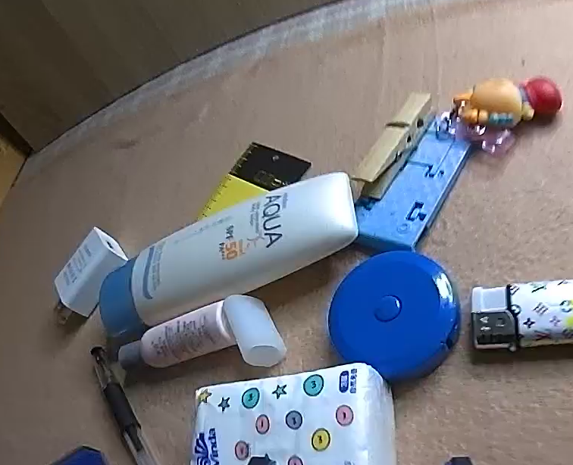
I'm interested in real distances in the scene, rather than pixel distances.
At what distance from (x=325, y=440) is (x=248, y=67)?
29.2cm

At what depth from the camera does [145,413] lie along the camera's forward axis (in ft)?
0.72

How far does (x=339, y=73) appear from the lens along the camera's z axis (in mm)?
284

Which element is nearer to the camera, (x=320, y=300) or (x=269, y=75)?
(x=320, y=300)

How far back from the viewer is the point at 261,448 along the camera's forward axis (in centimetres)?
14.4

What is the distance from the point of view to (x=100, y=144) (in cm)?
42.5

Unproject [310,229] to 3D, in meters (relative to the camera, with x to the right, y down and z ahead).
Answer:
(0.010, -0.001, 0.190)

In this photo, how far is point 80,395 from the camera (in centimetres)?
25.5

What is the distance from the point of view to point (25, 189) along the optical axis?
50.6 centimetres

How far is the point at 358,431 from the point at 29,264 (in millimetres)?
369

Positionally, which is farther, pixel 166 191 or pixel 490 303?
pixel 166 191

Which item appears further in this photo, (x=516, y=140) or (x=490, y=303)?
(x=516, y=140)

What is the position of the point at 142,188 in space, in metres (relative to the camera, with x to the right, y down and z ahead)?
(-0.105, -0.035, 0.331)

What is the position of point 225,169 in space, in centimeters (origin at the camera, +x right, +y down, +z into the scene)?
(-3.8, -4.0, 28.7)

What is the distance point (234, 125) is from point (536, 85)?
190 mm

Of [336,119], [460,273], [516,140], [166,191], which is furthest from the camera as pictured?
[166,191]

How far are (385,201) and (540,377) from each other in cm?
9.9

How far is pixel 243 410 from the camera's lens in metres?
0.16

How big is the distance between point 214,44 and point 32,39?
0.21m

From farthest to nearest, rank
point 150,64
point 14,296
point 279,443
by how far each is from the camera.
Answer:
point 150,64 > point 14,296 > point 279,443

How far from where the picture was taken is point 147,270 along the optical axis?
0.738 feet

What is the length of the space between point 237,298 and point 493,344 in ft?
0.35

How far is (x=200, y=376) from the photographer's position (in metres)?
0.21
